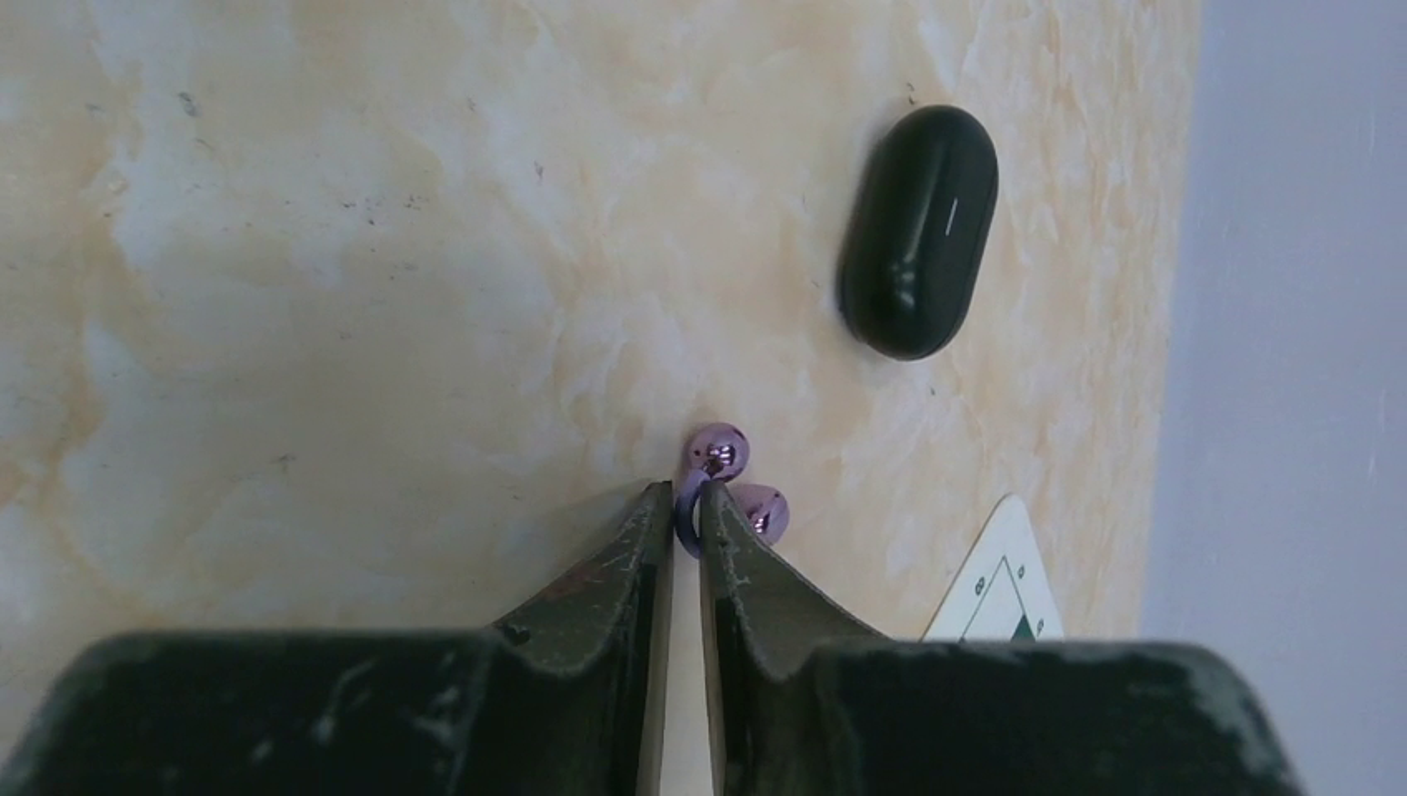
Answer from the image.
The closed black oval case at [918, 231]: how wide?
1) 23 millimeters
2) 36 millimeters

2

Could you estimate how far the earbud at [717, 450] is from the camera?
1) 76 millimeters
2) 37 millimeters
3) 154 millimeters

3

Give the depth of the closed black oval case at [918, 231] relative to the camera.
1) 43 millimeters
2) 174 millimeters
3) 86 millimeters

2

